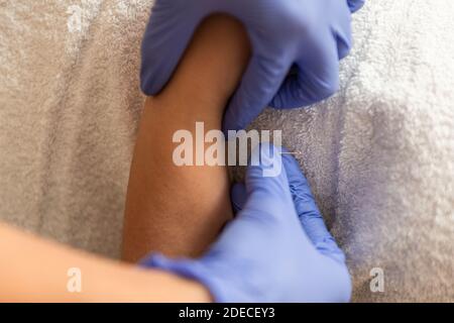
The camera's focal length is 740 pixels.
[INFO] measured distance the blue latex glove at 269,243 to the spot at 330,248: 7 centimetres
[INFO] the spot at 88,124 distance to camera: 61 centimetres
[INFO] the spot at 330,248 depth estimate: 56 centimetres
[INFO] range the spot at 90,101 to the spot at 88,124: 2 centimetres
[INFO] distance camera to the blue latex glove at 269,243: 51 centimetres
